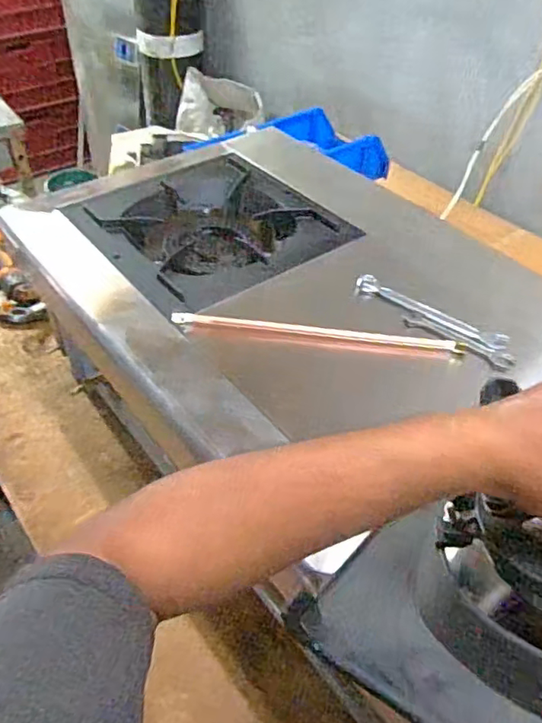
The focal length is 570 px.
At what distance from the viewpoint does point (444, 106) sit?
4.788 ft

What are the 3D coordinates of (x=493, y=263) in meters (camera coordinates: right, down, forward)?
(0.266, -0.117, 0.685)

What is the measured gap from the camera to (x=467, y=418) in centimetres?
30.0

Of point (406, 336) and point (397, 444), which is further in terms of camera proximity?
point (406, 336)

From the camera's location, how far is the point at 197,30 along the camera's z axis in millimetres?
1964

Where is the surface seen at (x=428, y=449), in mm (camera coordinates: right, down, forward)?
(82, 46, 298)

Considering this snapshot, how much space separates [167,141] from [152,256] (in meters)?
1.256

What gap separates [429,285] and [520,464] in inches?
17.33

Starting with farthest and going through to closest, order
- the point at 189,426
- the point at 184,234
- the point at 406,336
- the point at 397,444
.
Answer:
1. the point at 184,234
2. the point at 406,336
3. the point at 189,426
4. the point at 397,444

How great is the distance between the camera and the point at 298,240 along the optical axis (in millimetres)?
763

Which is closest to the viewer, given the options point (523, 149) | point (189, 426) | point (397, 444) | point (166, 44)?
point (397, 444)

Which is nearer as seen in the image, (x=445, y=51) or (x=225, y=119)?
(x=445, y=51)

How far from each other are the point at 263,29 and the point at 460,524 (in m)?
1.688

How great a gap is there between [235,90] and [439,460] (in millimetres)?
2086

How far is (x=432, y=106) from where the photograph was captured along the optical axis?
1.481m

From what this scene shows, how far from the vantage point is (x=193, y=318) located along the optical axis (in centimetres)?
60.9

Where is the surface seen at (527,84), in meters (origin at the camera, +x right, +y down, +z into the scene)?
(0.550, -0.594, 1.226)

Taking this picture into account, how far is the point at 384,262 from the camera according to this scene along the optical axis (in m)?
0.683

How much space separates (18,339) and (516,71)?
1.227 m

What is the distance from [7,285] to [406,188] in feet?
3.306

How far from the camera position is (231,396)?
53.8 cm

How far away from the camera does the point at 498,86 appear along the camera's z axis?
1.351 m

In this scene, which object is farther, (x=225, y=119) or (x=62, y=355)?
(x=225, y=119)
